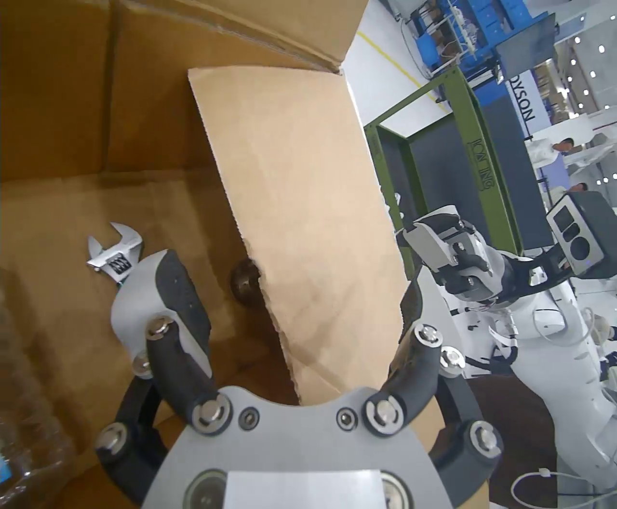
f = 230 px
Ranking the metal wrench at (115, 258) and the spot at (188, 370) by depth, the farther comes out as the metal wrench at (115, 258).
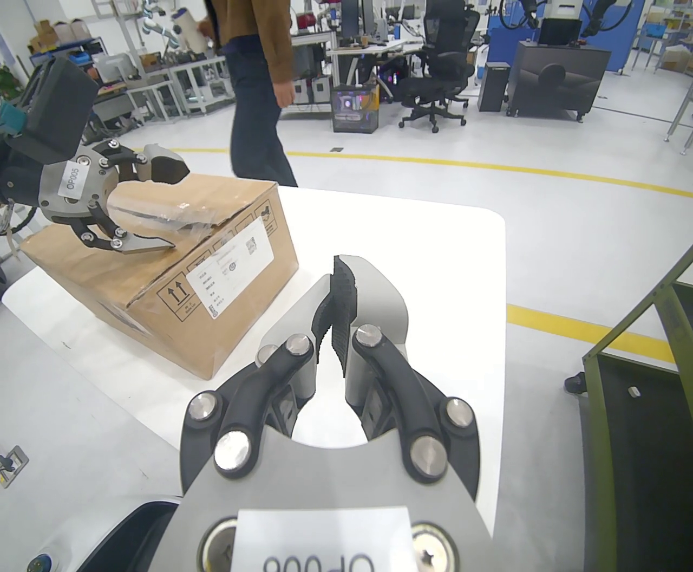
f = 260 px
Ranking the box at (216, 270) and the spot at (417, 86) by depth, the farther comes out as the spot at (417, 86).
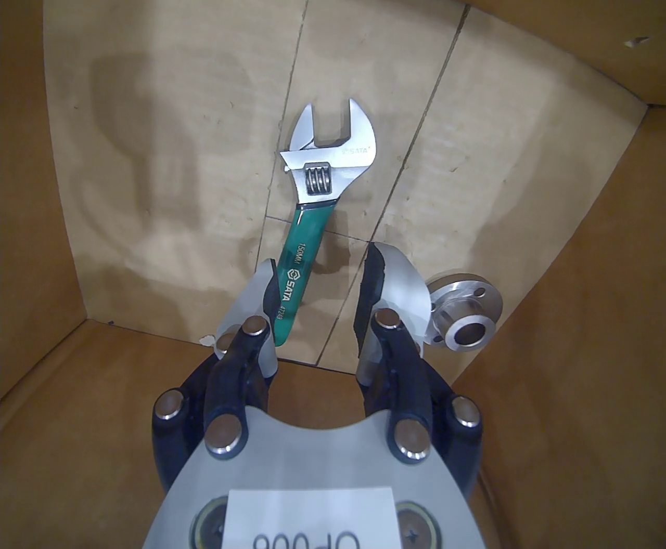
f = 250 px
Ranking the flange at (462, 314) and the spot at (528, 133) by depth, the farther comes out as the flange at (462, 314).
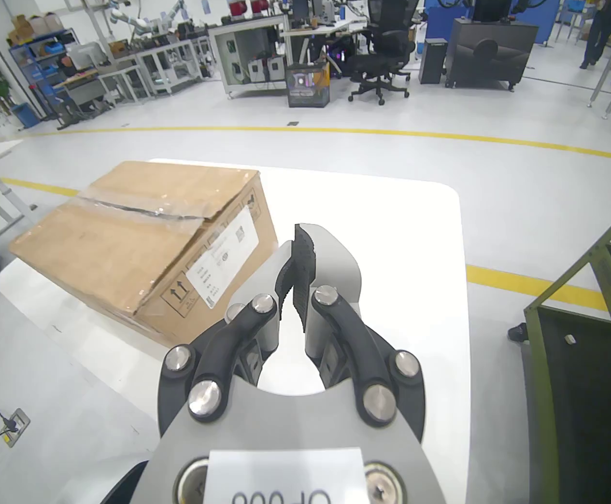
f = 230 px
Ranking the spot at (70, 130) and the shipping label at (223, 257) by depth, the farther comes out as the spot at (70, 130).
